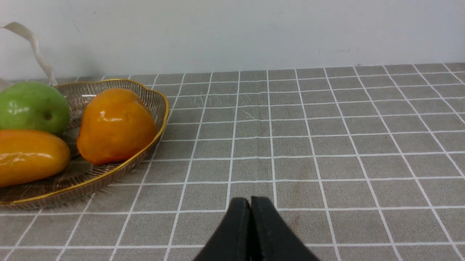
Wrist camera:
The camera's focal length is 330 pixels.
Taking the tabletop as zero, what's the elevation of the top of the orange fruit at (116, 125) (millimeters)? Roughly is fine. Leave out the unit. 81
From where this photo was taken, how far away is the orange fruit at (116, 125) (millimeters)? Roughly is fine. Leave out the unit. 342
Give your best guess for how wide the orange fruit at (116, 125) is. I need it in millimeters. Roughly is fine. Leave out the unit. 86
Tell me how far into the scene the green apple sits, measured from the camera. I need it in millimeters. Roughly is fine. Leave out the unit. 380
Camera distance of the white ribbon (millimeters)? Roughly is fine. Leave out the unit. 486
